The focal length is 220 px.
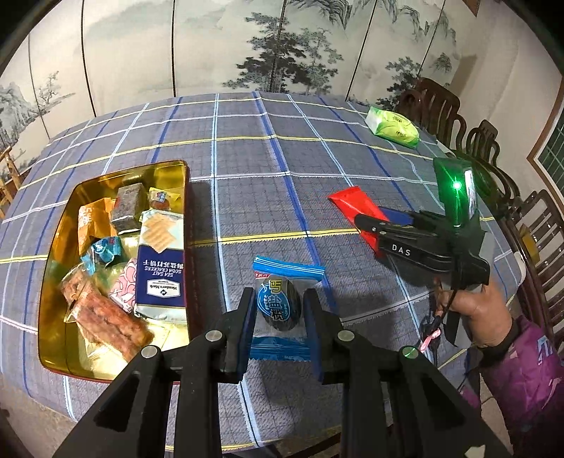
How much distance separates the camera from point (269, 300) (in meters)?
0.11

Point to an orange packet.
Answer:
[92,226]

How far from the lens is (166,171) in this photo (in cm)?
23.6

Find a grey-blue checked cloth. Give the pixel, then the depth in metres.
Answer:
(247,197), 0.277 metres

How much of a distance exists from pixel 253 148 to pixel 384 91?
51.32 inches

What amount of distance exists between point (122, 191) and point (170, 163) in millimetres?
76

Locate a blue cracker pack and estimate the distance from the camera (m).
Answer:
(162, 268), 0.174 m

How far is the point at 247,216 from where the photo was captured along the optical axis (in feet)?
0.85

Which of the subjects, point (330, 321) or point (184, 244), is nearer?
point (330, 321)

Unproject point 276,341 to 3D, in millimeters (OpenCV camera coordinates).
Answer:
(-2, 54, 106)

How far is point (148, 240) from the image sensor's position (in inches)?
7.11

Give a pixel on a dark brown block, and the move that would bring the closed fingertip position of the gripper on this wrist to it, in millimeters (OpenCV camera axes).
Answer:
[129, 208], offset (-177, -72, 77)

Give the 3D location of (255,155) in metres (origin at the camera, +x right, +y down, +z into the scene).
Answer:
(-0.040, -0.136, 0.332)

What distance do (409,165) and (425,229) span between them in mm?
265

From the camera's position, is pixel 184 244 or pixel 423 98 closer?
pixel 184 244

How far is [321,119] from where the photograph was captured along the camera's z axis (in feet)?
1.50

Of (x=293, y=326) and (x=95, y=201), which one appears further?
(x=95, y=201)

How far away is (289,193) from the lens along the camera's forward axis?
29.2 cm

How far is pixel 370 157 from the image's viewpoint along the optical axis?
0.39 meters

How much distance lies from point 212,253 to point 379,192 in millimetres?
277

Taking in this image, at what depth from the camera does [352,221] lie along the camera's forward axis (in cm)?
27.7
